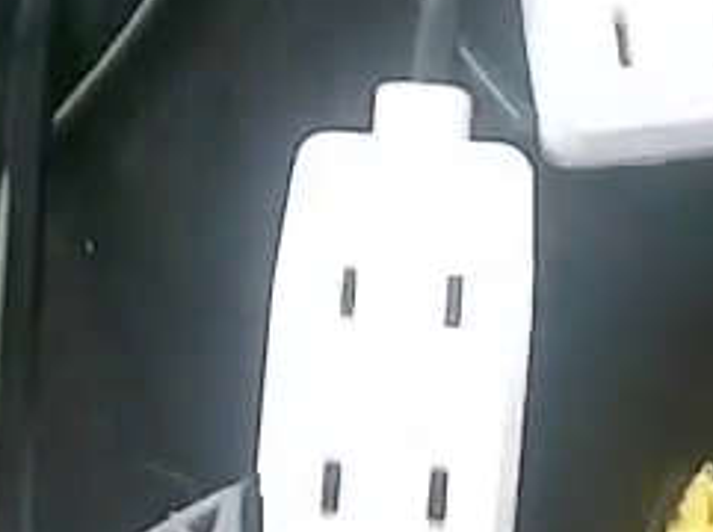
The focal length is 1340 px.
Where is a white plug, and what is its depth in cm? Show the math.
Location: (406, 249)
Opposite edges: (269, 319), (528, 341)
Size in pixels = sqrt((528 - 269)^2 + (341 - 319)^2) = 260 px
Actual size ≈ 2.9 cm
Depth = focal length * actual size / size in pixels = 1340 * 2.9 / 260 = 14.9 cm
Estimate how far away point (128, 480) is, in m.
0.169
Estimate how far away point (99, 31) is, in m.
0.171
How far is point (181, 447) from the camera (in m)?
0.169
